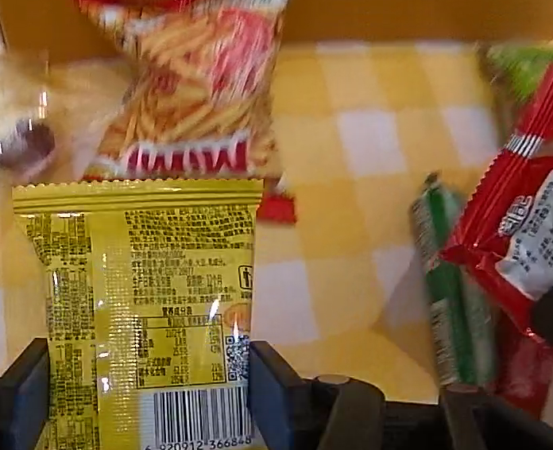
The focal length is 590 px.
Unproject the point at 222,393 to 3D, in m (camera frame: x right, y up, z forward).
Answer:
(-0.013, -0.042, 0.144)

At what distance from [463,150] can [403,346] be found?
9.7cm

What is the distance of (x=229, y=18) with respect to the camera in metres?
0.19

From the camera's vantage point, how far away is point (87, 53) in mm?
227

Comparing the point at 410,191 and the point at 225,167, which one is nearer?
the point at 225,167

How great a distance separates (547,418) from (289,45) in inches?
7.92

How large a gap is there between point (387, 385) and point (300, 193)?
0.08 metres

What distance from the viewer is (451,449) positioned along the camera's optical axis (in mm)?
84

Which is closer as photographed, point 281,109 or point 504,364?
point 504,364

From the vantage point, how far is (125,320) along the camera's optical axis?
0.463 ft

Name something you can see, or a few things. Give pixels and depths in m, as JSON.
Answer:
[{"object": "green stick-shaped packet", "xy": [456, 296], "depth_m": 0.220}, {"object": "yellow snack packet", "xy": [146, 317], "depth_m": 0.143}]

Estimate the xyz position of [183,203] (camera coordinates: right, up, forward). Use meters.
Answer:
(-0.024, 0.005, 0.151)

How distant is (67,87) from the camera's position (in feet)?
0.75

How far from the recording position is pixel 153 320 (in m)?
0.14

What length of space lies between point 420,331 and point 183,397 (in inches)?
4.70

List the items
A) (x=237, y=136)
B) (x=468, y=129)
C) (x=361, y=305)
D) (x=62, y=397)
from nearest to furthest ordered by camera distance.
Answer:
(x=62, y=397)
(x=237, y=136)
(x=361, y=305)
(x=468, y=129)

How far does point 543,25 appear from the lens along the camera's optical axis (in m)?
0.29

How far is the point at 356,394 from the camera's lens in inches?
4.05
